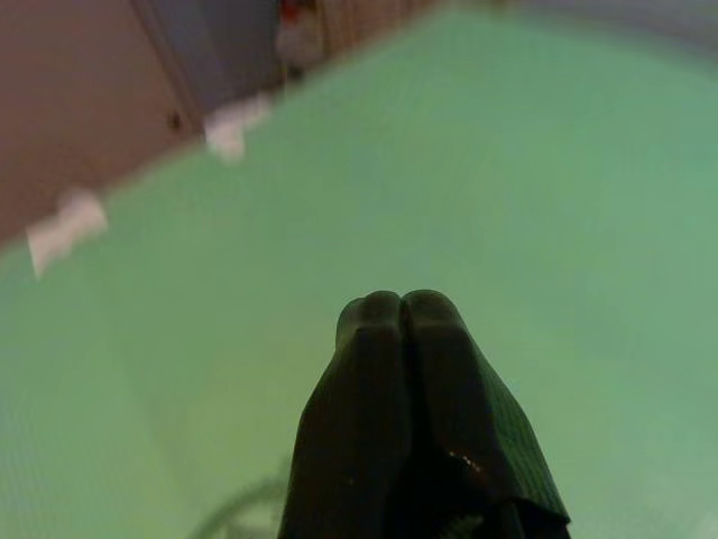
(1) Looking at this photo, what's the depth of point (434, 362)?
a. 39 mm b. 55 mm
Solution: b.
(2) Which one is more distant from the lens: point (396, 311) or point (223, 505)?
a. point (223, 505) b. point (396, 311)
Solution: a.
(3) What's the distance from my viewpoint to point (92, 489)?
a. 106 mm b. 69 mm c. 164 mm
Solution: c.
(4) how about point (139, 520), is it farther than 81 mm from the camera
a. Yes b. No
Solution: a.
